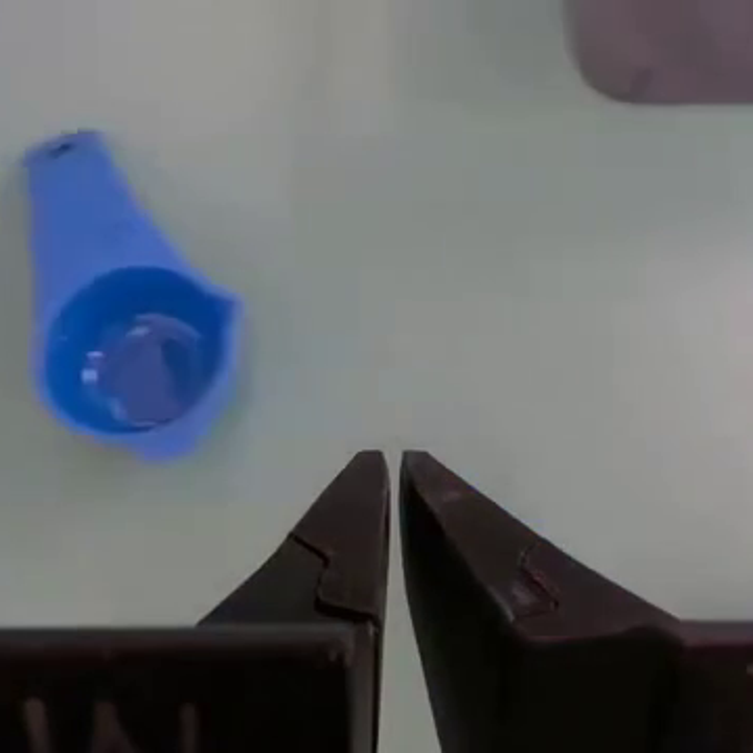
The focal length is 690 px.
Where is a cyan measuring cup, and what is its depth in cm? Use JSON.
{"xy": [139, 327], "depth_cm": 22.9}
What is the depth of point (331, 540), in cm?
7.4
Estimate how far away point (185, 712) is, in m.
0.037
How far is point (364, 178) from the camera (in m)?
0.258
